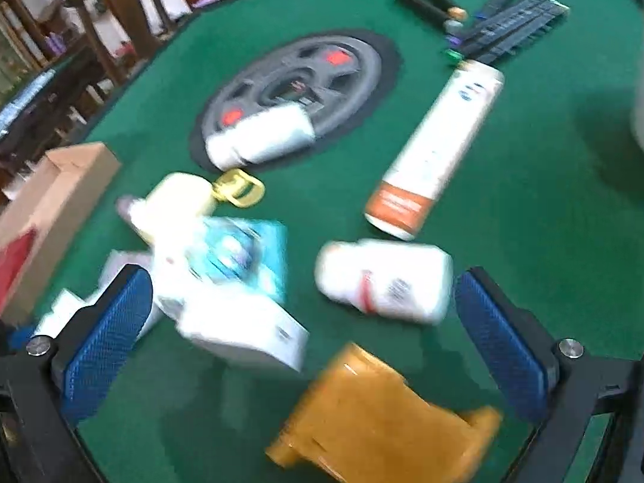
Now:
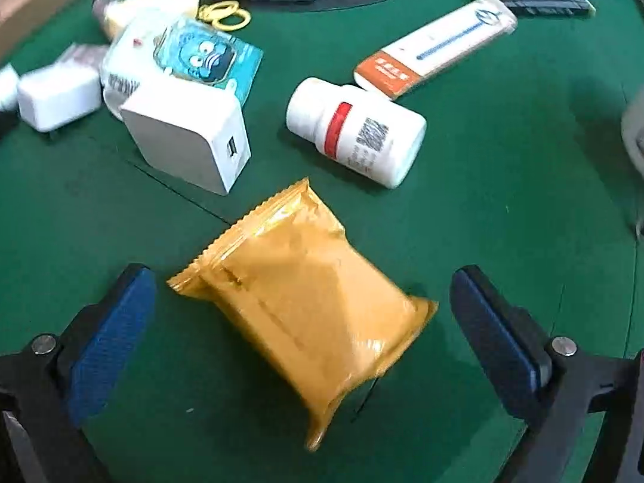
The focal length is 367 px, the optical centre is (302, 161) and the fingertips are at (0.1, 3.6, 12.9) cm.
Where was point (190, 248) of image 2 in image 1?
[275, 421]
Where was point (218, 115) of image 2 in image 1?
[266, 325]
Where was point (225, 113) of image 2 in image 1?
[271, 322]
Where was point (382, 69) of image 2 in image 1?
[391, 205]
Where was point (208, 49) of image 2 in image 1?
[235, 247]
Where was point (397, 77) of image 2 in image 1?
[408, 210]
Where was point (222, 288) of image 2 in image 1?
[307, 457]
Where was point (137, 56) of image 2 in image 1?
[175, 272]
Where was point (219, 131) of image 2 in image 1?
[271, 336]
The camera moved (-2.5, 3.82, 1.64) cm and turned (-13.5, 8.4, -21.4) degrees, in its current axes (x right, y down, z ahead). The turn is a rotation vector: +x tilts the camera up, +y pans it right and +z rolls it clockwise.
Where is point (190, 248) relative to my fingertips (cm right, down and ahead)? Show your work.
Same point in image 1: (275, 421)
Lens distortion: too large to triangulate
Depth ~ 15.2 cm
Right of the camera ~ -4.9 cm
Down from the camera ~ 3.8 cm
Offset = (right, down, depth) - fingertips = (-4.9, 3.8, 15.2) - (0.1, 3.6, 12.9) = (-5.0, 0.2, 2.3) cm
Would closing now pinch that exact spot? no
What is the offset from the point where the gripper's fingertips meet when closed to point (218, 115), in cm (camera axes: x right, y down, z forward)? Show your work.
Same point in image 1: (266, 325)
Lens distortion: too large to triangulate
Depth ~ 14.0 cm
Right of the camera = (x - centre x) * depth / focal length = (218 - 302) * 14.0 / 367 = -3.2 cm
Down from the camera = (y - centre y) * depth / focal length = (115 - 161) * 14.0 / 367 = -1.8 cm
Offset = (right, down, depth) - fingertips = (-3.2, -1.8, 14.0) - (0.1, 3.6, 12.9) = (-3.3, -5.4, 1.1) cm
Would closing now pinch that exact spot? no
